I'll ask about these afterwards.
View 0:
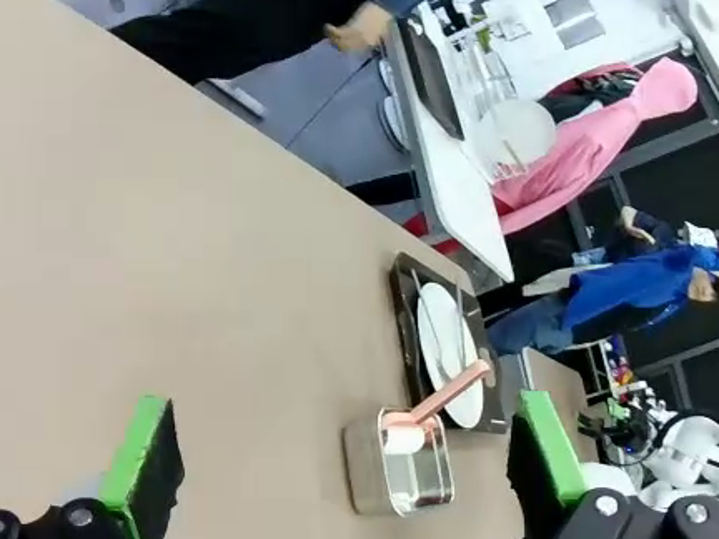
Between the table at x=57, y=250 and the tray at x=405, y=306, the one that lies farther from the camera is the tray.
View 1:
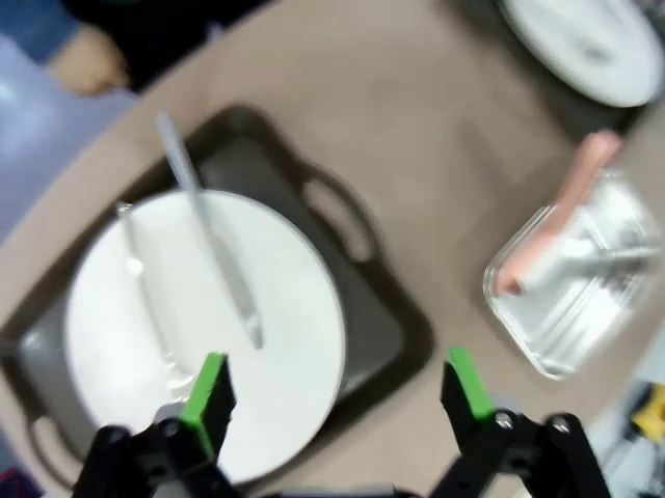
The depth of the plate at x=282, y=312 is 30.6 cm.
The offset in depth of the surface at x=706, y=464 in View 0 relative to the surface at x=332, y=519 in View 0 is 47.4 cm.
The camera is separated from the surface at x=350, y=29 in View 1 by 35.4 cm.
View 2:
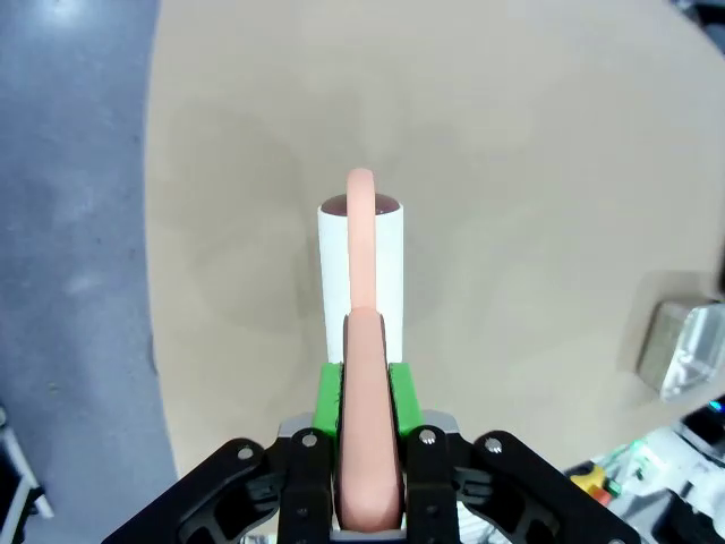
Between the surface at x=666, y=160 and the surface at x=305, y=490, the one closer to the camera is the surface at x=305, y=490.
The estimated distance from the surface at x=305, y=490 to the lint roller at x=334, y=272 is 11.5 cm.
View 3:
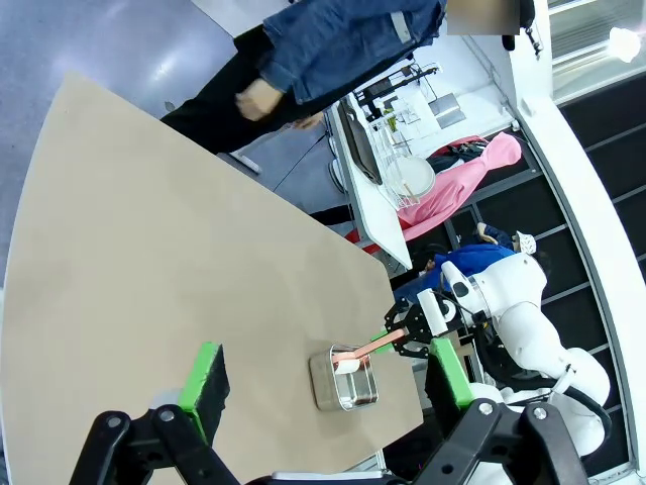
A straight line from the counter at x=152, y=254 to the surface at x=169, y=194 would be 10.6 cm long.
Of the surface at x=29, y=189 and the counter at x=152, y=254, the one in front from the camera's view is the surface at x=29, y=189.
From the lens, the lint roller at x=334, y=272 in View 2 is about 19.0 cm away.
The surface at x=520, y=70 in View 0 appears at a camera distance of 459.8 cm.
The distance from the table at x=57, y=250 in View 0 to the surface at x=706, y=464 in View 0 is 122.8 cm.
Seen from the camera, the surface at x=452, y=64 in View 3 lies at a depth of 444.9 cm.
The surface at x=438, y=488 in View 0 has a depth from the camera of 75.5 cm.
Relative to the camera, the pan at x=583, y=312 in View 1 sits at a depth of 32.3 cm.
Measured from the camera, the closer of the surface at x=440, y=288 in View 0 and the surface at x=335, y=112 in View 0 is the surface at x=440, y=288 in View 0.
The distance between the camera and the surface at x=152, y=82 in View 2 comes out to 20.4 cm.
